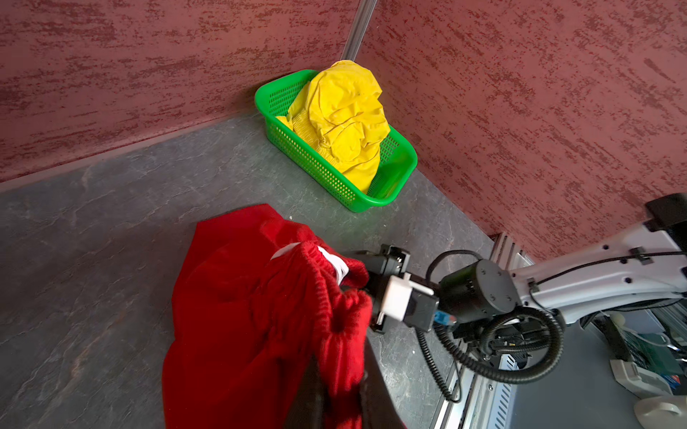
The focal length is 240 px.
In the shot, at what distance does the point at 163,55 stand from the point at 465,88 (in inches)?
27.17

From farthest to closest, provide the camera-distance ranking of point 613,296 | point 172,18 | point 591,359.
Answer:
1. point 591,359
2. point 172,18
3. point 613,296

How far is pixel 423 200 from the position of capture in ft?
2.319

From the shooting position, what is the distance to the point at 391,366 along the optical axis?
0.434m

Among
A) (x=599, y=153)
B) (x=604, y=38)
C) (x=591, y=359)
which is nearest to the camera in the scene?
(x=604, y=38)

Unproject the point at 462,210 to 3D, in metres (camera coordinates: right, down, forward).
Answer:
(0.413, -0.008, 0.819)

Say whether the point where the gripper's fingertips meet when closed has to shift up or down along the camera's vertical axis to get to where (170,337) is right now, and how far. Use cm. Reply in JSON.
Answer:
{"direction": "down", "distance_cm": 11.4}

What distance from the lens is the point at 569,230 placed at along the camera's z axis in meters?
0.655

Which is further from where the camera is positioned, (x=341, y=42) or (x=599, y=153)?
(x=341, y=42)

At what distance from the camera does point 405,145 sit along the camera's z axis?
25.25 inches

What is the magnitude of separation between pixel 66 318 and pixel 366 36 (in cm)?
89.5

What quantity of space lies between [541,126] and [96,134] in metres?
0.942

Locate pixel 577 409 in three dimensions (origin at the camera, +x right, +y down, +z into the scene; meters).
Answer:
(0.522, 0.405, 0.531)

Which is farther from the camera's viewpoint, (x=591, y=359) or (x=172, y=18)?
(x=591, y=359)

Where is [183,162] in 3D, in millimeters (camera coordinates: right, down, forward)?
(-315, -94, 484)

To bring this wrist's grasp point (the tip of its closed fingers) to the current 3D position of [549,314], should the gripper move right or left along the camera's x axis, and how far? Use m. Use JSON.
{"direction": "right", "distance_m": 0.249}

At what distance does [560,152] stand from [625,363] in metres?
0.537

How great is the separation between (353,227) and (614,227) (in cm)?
64.6

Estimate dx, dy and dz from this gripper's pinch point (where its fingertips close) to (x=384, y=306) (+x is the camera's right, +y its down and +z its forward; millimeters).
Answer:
(47, 42, 161)

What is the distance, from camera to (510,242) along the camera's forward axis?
0.754 meters

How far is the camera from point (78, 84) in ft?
1.178

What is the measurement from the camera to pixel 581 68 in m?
0.511

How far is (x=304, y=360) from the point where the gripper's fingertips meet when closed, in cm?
1.8

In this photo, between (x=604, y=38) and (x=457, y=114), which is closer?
(x=604, y=38)

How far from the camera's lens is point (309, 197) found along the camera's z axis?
55.9 cm

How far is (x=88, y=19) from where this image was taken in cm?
31.9

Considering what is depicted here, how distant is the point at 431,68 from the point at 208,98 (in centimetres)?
58.9
